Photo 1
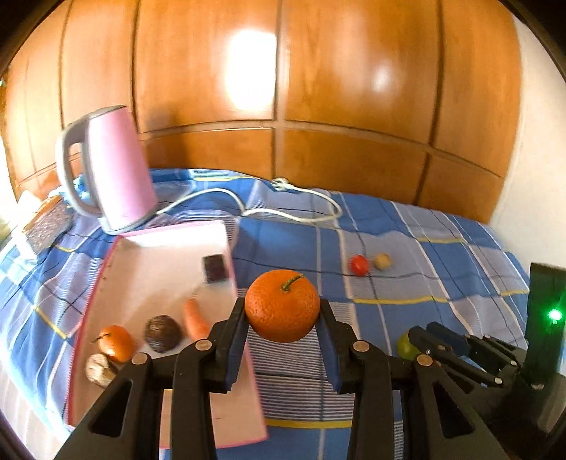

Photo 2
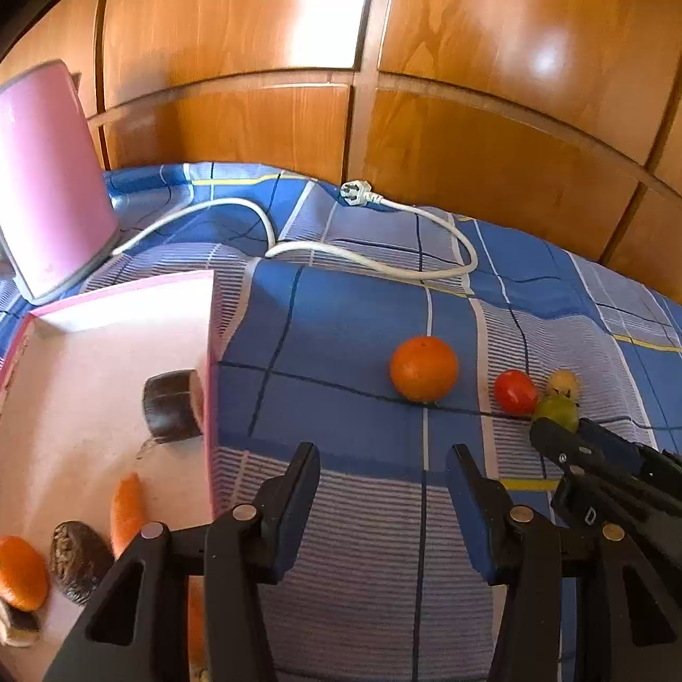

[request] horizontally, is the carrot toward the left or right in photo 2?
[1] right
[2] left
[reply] 2
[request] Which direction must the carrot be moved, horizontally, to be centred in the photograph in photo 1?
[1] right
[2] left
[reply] 1
